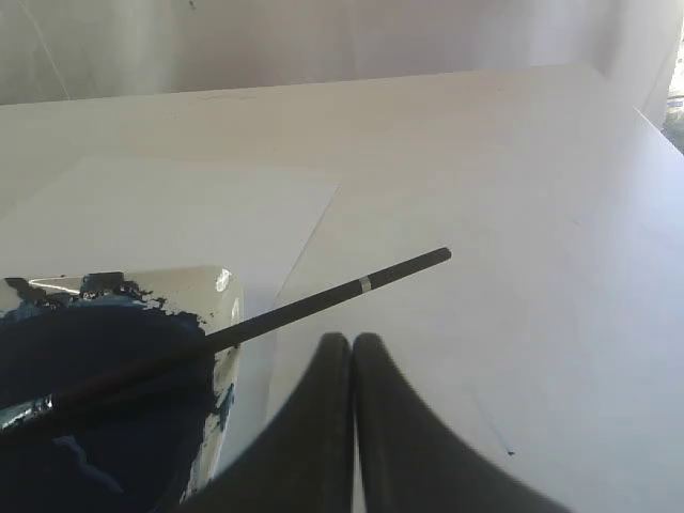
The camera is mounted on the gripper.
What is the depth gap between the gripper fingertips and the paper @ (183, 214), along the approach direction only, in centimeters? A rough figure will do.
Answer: Something like 35 cm.
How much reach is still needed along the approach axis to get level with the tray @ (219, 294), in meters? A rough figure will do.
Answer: Approx. 0.22 m.
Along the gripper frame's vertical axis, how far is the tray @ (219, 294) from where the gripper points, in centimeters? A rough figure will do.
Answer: The TCP, moving up or down in the gripper's own frame to center on the tray @ (219, 294), needs to go 9 cm down.
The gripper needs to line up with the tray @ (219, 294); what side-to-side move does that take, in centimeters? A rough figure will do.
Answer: Best guess: 8 cm to the left.
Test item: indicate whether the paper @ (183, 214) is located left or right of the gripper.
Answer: Left, judging by the image.
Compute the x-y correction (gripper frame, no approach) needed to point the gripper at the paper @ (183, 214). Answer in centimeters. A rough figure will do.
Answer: Move the gripper 14 cm to the left and 8 cm down.
